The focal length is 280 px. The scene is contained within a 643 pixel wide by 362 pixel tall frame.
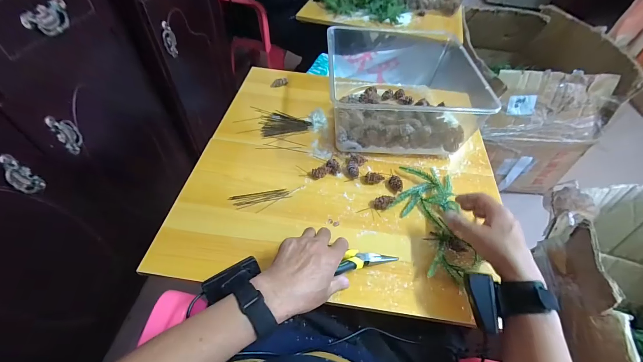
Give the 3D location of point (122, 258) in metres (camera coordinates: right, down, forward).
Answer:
(-0.523, 0.204, 0.750)

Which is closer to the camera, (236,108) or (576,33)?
(236,108)

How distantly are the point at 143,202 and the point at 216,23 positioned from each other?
0.62 m

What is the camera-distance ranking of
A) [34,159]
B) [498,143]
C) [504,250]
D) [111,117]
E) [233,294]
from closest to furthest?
[233,294] → [504,250] → [34,159] → [111,117] → [498,143]

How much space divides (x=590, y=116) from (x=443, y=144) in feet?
2.40

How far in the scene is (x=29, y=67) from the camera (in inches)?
18.44

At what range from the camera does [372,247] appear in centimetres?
46.9

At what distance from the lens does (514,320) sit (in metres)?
0.34

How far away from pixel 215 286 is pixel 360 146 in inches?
14.59

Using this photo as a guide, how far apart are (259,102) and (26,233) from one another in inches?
20.17

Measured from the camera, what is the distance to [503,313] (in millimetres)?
350

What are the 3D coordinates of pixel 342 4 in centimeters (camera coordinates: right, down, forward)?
(7.6, -64.0, 103.5)

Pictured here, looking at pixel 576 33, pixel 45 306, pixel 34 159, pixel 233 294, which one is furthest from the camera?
pixel 576 33

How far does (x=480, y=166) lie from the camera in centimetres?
59.4

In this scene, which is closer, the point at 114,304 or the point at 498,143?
the point at 114,304

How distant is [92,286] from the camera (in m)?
0.66

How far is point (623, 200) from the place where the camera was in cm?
62.1

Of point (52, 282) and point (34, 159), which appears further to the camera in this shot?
point (52, 282)

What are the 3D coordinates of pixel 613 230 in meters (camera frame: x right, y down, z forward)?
(0.700, 0.119, 0.683)

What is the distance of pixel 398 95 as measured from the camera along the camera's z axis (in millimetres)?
713

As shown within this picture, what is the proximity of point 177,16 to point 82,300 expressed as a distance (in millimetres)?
726

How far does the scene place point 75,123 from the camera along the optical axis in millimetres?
572

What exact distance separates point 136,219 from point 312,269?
66.9 cm
